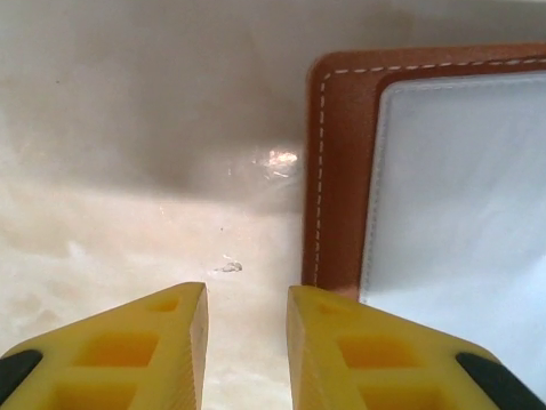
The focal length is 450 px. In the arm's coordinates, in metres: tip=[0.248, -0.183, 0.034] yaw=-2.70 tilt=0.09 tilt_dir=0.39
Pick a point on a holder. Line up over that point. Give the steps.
Holder: at (337, 173)
Spot straight below the gripper: (255, 235)
Offset right in the image ~ 0.017 m
Offset up in the image ~ 0.023 m
Image right, in the arm's axes = (cos(yaw), sin(yaw)) = (cos(-2.70), sin(-2.70)) = (-0.904, -0.427)
Image up, in the arm's axes = (-sin(yaw), cos(yaw)) = (0.427, -0.904)
Move = offset right * image right + offset up * image up = 0.017 * (-0.904, -0.427) + 0.023 * (0.427, -0.904) = (-0.006, -0.028) m
Goal = tip + move = (0.248, -0.183) + (-0.006, -0.028) = (0.242, -0.211) m
Distance to move = sqrt((-0.006)**2 + (-0.028)**2) = 0.029 m
Lined up to begin with (within 0.02 m)? 0.029 >= 0.02, so no
